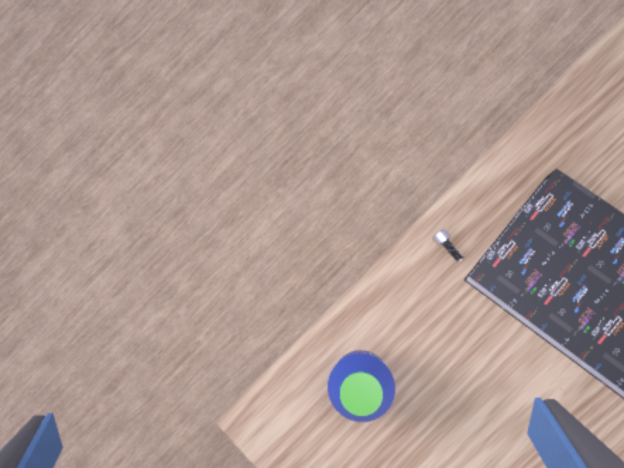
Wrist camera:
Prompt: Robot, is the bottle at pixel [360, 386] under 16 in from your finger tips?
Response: Yes.

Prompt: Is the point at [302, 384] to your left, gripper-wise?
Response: No.

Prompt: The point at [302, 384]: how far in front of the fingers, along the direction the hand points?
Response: 0.355 m.

